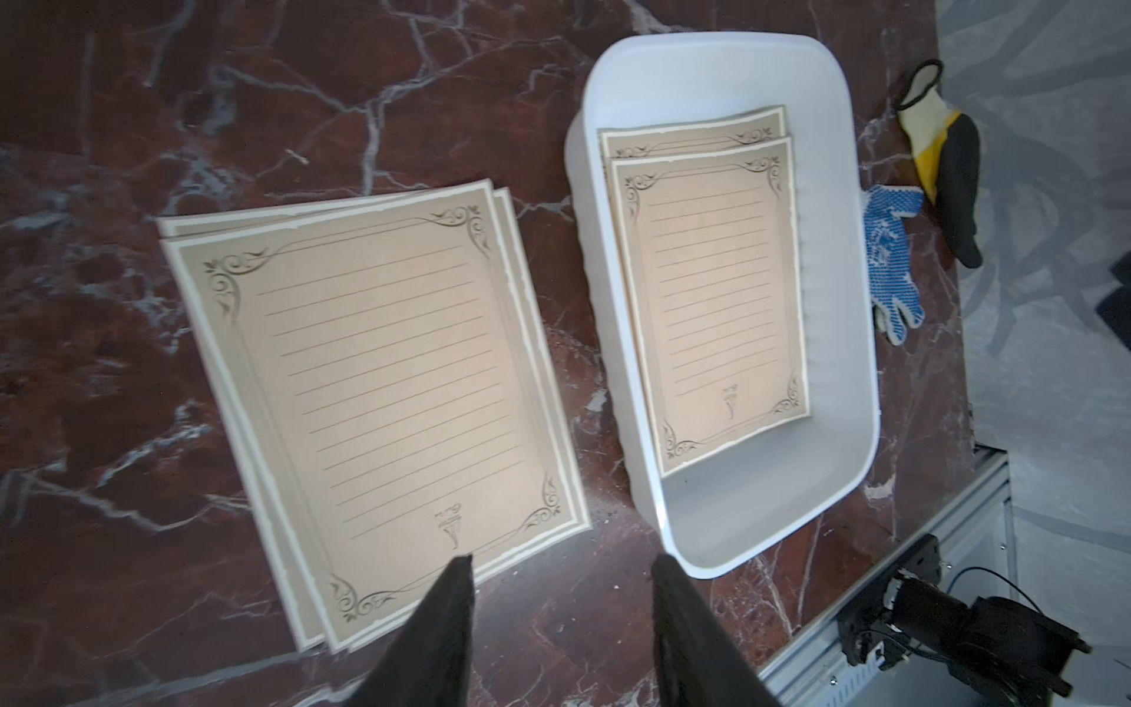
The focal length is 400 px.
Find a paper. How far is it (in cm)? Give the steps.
Pixel: (701, 210)
Edges: (699, 155), (735, 442)
Size in the image = sqrt((735 - 699)**2 + (442 - 155)**2) = 289 px
Actual size ~ 25.2 cm
Distance = focal length * actual size / size in the image = 400 * 25.2 / 289 = 34.9 cm
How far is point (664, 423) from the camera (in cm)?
35.2
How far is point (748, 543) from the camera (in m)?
0.32
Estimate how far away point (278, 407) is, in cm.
24.1
